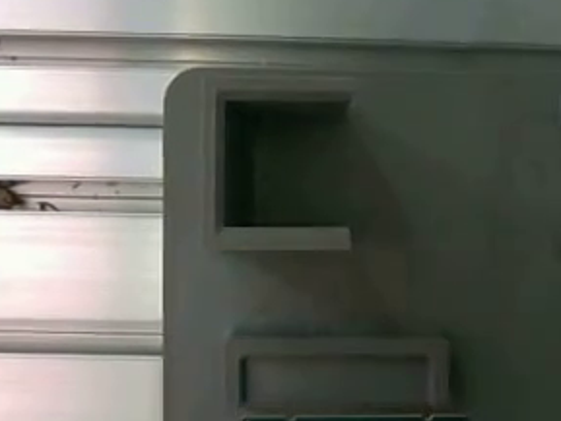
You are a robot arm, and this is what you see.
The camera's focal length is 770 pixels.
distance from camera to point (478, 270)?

Around 206 mm.

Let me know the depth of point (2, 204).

Around 218 mm.

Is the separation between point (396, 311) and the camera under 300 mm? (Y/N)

Y.

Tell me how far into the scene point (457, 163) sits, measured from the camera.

Around 206 mm.

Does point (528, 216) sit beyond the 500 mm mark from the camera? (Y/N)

N.

